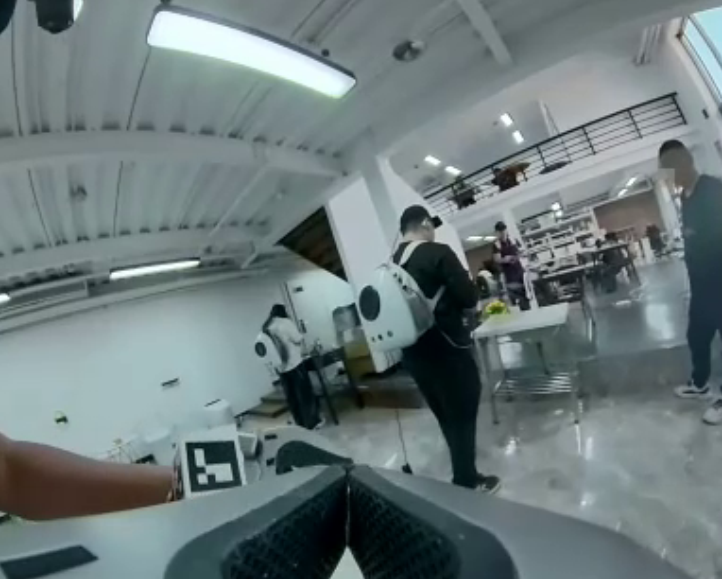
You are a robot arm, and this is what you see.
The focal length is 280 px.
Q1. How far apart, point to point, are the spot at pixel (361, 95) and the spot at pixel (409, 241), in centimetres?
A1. Approx. 158 cm

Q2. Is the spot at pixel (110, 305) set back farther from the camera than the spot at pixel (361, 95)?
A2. Yes

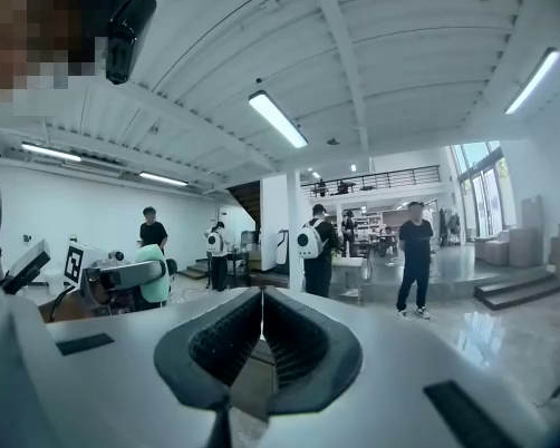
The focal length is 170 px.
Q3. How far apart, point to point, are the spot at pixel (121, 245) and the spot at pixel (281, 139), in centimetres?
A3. Approx. 460 cm

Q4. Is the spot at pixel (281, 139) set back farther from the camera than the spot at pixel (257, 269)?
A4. No

